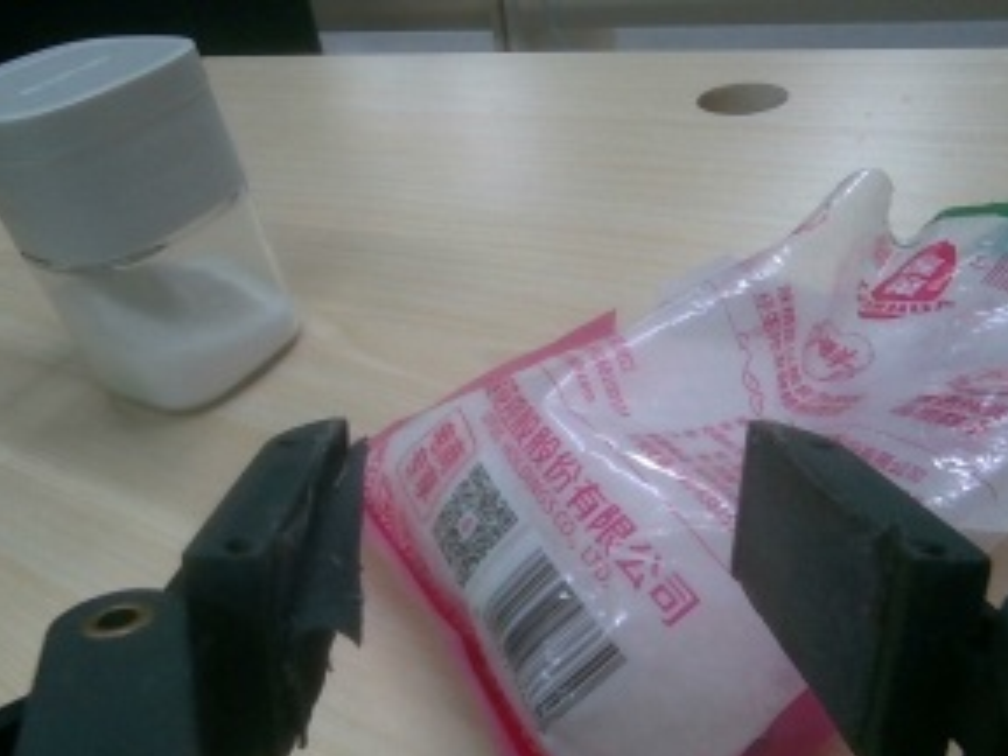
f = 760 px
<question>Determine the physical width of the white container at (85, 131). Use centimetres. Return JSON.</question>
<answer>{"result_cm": 7.8}</answer>
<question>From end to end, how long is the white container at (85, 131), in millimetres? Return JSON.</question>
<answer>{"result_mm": 141}</answer>
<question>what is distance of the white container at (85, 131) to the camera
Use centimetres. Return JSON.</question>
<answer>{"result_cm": 22.1}</answer>
